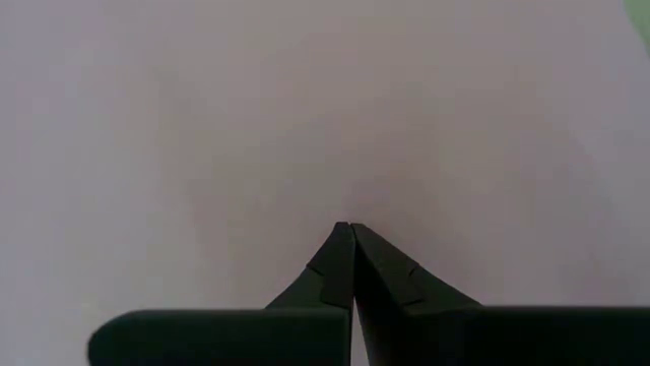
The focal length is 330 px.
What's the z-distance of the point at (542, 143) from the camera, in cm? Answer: 8.5 cm, roughly.
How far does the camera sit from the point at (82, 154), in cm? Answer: Somewhere near 10.0 cm.
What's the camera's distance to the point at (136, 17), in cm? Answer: Maybe 10.0 cm.
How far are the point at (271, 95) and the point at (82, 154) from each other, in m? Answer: Estimated: 0.061 m.
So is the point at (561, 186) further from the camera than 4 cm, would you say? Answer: Yes
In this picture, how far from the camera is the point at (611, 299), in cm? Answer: It's 8.0 cm away.
